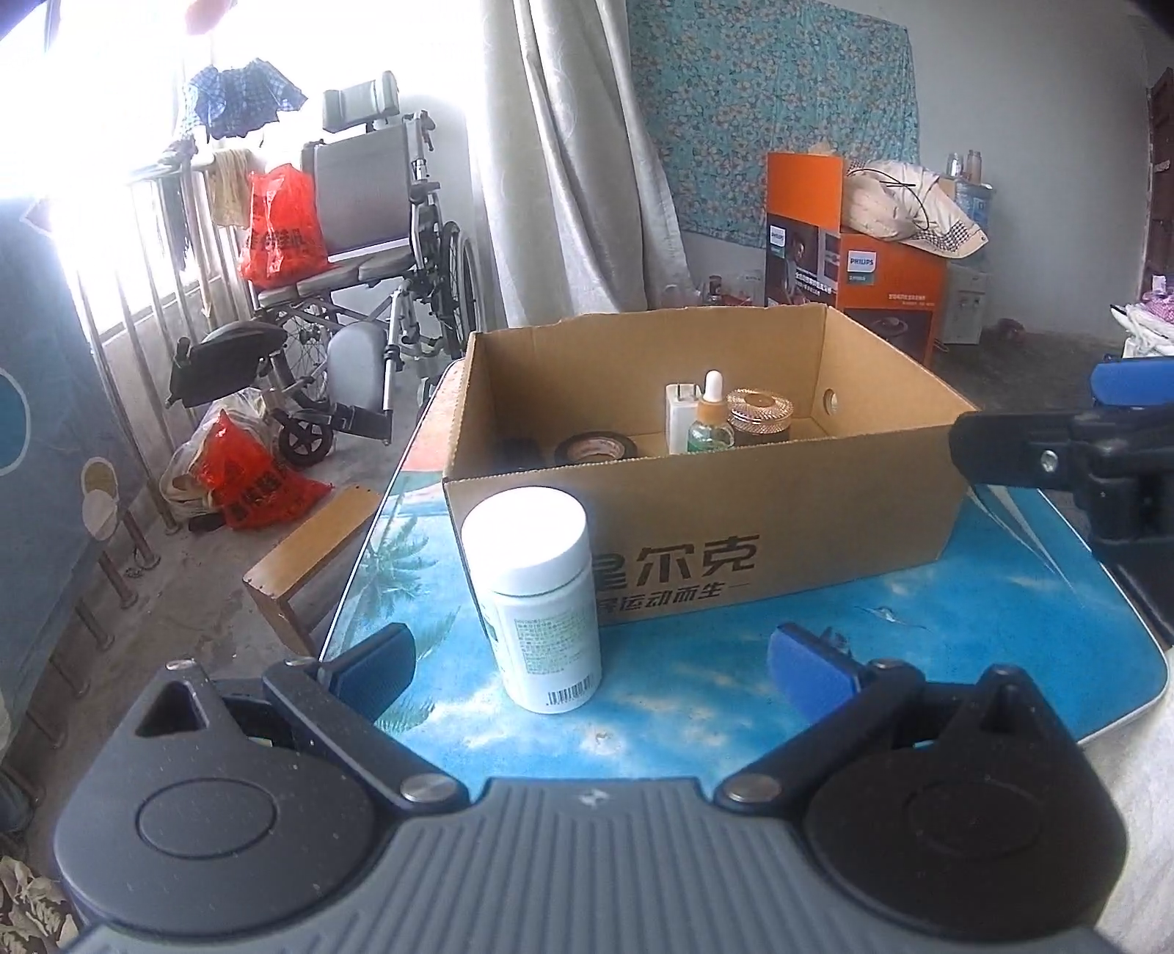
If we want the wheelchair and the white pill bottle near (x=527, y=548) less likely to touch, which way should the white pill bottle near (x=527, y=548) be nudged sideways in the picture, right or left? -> right
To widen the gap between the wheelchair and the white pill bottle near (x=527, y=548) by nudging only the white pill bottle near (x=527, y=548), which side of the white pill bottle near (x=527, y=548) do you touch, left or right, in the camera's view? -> left
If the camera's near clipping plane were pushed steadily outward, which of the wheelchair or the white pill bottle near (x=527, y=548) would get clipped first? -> the white pill bottle
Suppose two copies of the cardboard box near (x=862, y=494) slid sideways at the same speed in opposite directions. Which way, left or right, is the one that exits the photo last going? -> left
